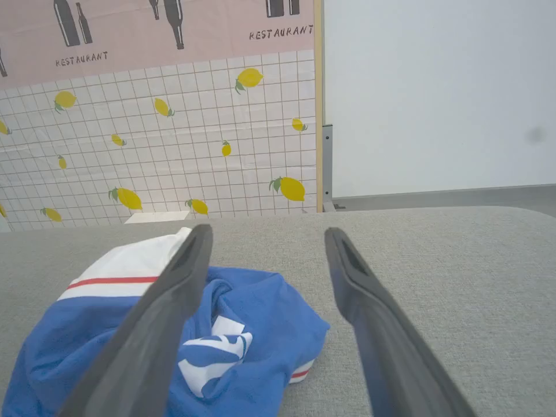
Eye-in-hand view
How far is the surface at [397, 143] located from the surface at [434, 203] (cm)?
Straight line: 27.1 cm.

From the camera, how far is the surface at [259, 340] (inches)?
Looks like 7.5 in.

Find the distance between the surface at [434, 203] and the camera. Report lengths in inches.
The camera is 41.5 in from the surface at [434, 203].

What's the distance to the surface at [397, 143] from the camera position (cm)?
Estimated at 96.7 cm.

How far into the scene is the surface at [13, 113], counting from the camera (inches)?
It's 31.2 in away.

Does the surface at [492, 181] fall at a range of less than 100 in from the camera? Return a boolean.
True

